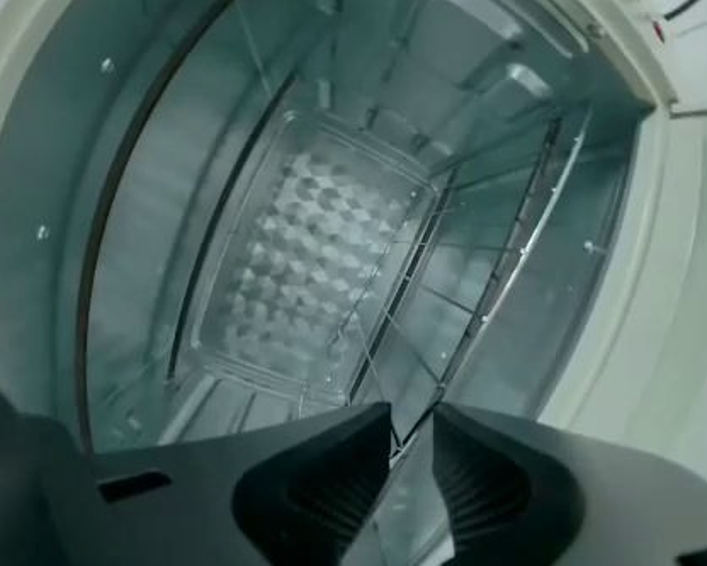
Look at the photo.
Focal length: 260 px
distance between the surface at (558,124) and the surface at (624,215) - 7 cm
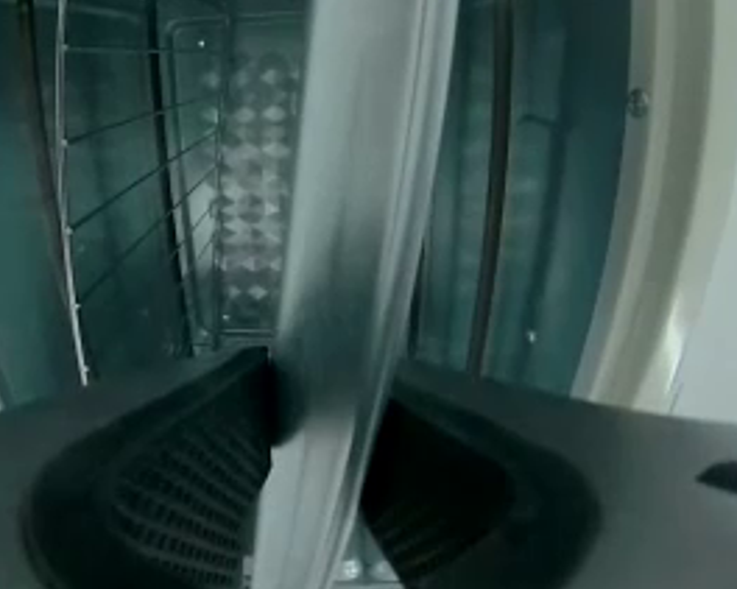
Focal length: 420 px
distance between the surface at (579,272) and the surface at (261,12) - 27 cm
